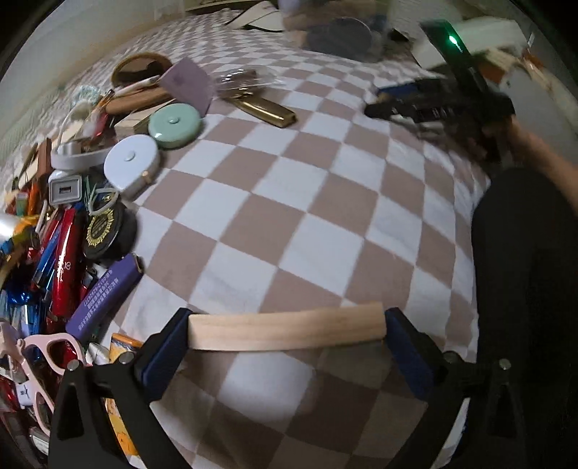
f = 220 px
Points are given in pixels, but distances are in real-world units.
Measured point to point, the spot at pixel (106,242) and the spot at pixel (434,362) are 7.3 inches apart.
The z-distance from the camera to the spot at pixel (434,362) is 2.4 inches.
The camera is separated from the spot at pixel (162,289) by 4.5 inches.
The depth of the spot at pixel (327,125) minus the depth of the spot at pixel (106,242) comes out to 2.6 inches.
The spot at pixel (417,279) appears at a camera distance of 4.7 inches.
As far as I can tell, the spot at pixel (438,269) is 4.8 inches from the camera.
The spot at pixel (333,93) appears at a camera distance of 8.2 inches.
